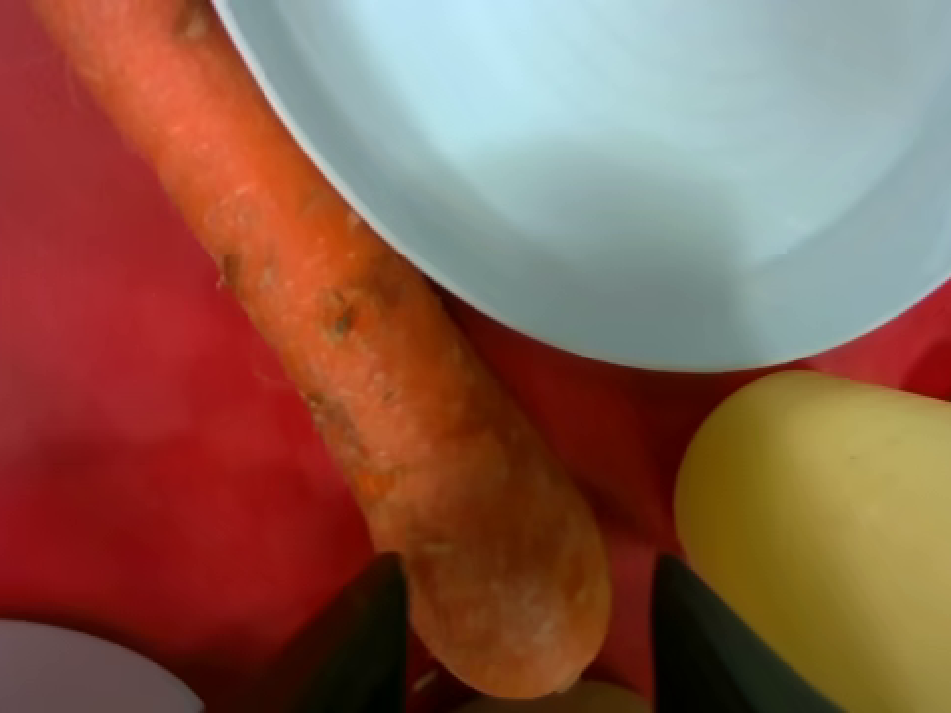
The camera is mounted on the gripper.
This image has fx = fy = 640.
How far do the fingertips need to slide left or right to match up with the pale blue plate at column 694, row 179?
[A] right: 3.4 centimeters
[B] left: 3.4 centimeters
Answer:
A
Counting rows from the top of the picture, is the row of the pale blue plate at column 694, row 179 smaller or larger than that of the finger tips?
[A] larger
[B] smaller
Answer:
B
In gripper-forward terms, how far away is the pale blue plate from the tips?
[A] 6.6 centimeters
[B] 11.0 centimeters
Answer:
A
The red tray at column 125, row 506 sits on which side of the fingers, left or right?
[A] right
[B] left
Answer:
B
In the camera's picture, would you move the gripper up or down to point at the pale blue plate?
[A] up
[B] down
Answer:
A
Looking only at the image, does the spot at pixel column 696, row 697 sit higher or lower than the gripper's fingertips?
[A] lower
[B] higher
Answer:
A
